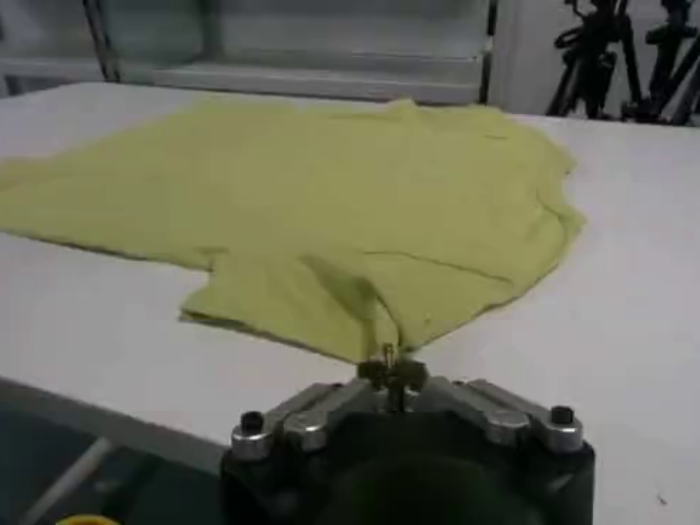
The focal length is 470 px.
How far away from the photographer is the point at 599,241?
340mm

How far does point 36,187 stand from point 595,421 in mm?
484

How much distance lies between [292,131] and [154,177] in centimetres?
18.9

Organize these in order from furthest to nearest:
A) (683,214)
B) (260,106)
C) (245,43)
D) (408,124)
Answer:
(245,43)
(260,106)
(408,124)
(683,214)

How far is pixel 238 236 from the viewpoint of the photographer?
1.168 feet

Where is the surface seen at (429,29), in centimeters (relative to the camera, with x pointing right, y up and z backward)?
(23.4, 68.2, -137.8)

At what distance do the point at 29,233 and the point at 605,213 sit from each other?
45.8 cm

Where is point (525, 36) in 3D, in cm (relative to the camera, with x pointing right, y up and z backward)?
(52.8, 68.0, -139.6)

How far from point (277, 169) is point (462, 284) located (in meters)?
0.260

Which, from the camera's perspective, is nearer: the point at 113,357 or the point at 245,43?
the point at 113,357

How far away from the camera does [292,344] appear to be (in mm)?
255

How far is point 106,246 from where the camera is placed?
1.150 feet

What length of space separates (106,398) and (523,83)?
1.525 meters

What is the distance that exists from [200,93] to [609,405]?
77.1cm

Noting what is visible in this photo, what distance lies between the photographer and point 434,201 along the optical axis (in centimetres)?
40.2

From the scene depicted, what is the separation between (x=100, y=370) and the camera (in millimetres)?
244

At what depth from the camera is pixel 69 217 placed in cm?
39.1

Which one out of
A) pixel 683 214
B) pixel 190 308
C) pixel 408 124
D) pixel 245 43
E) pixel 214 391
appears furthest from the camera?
pixel 245 43

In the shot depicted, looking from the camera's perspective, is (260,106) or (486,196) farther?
(260,106)

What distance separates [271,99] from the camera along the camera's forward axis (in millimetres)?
734

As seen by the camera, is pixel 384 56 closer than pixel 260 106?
No

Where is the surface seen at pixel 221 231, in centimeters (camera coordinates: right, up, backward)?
(-9.6, 2.3, -36.1)

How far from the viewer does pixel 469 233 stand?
13.82 inches
